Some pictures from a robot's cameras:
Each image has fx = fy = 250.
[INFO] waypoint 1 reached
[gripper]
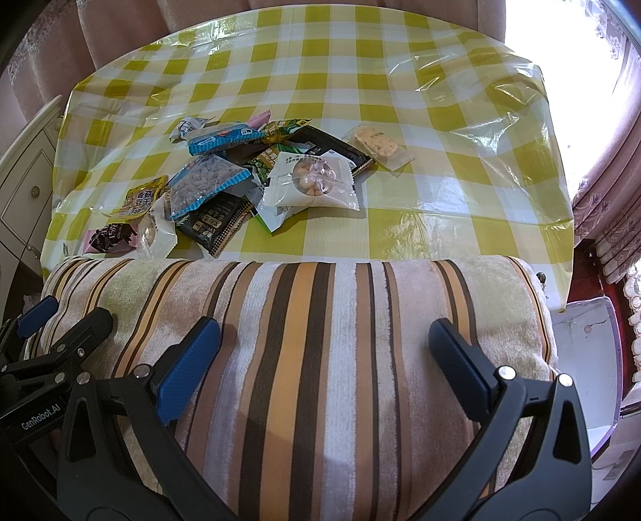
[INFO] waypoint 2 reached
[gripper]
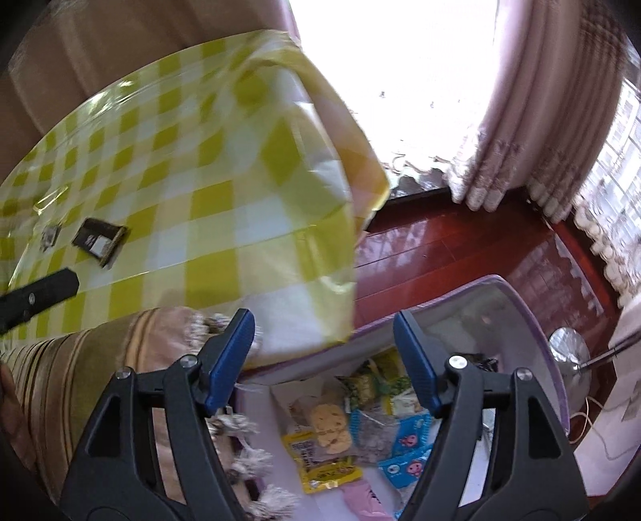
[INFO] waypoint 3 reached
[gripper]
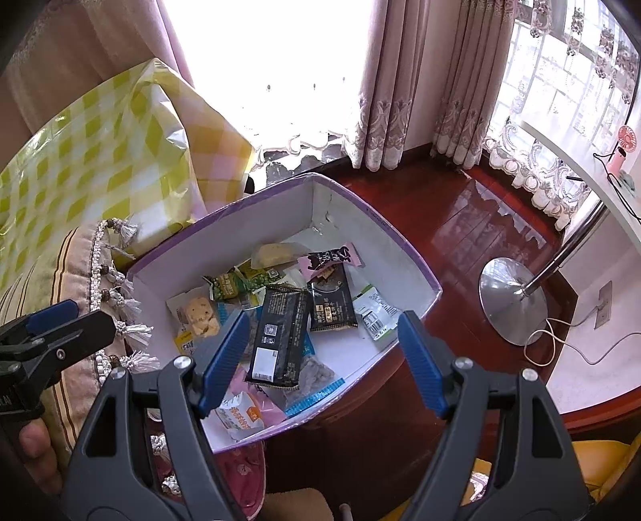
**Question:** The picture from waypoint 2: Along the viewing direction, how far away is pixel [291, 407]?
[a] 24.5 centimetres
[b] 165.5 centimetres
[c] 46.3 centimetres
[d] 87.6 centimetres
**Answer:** a

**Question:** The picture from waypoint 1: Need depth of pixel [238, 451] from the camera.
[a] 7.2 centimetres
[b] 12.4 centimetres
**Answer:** a

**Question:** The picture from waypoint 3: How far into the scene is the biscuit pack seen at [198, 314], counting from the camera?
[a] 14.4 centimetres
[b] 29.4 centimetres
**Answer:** b

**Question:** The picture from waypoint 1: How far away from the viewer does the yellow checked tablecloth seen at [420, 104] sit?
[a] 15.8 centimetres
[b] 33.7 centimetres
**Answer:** b

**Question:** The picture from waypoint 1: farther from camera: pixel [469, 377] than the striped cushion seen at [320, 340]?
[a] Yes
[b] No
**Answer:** b

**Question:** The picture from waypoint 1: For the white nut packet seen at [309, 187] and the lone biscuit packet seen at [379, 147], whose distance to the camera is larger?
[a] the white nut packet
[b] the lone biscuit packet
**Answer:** b

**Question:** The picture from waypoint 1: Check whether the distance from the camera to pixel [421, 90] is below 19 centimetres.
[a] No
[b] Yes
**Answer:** a

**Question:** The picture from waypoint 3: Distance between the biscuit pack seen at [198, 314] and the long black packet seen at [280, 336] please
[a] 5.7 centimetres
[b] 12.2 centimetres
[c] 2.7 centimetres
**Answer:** b

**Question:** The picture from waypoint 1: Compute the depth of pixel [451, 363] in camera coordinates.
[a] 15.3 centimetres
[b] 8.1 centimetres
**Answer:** b

